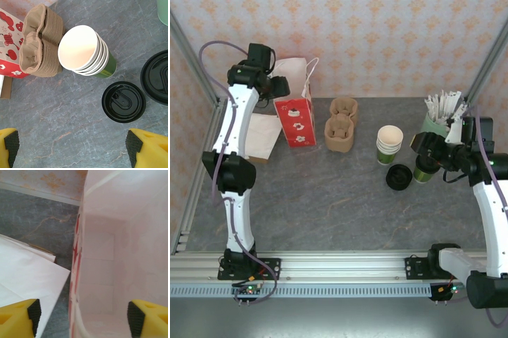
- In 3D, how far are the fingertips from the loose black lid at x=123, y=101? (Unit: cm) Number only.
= 24
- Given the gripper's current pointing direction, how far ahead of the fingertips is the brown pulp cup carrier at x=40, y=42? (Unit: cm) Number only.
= 32
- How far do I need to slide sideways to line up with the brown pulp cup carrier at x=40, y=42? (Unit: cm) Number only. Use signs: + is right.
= -9
